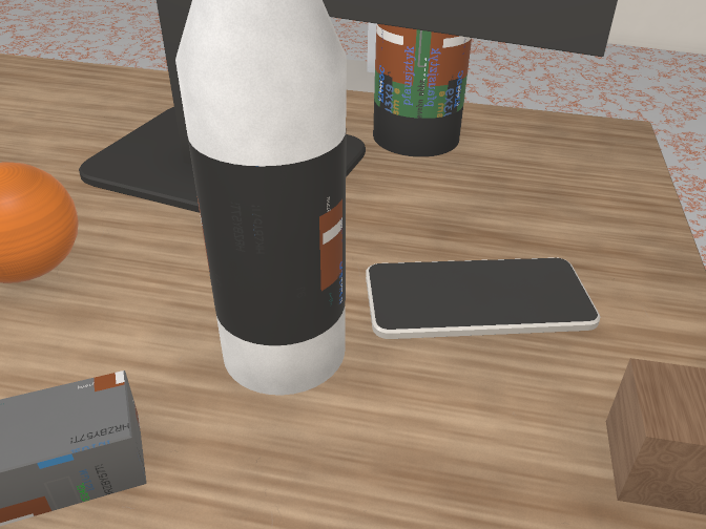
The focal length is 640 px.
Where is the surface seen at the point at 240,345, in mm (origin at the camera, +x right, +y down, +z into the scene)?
(-63, 45, 357)

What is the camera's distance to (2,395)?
0.373 metres

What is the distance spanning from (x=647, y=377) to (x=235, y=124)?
23.5 centimetres

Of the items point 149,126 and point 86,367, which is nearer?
point 86,367

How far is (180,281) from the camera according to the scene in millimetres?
456

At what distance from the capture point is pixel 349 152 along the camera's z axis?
0.596 meters

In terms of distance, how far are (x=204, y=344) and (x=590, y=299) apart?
10.26 inches

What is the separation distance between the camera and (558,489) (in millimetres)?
323

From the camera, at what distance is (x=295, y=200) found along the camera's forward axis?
297mm

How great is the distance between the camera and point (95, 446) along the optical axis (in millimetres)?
299

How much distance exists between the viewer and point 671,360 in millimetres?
397

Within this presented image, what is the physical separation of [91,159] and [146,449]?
1.078 ft

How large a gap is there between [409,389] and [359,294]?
93 millimetres

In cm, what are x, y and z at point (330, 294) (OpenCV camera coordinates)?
(-1.2, 1.6, 34.6)

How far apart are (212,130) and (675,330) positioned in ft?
1.074

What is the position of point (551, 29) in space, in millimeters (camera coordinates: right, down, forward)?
(132, -156, 418)

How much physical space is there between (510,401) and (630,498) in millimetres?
82

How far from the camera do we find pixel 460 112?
24.03 inches

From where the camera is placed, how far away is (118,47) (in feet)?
8.585
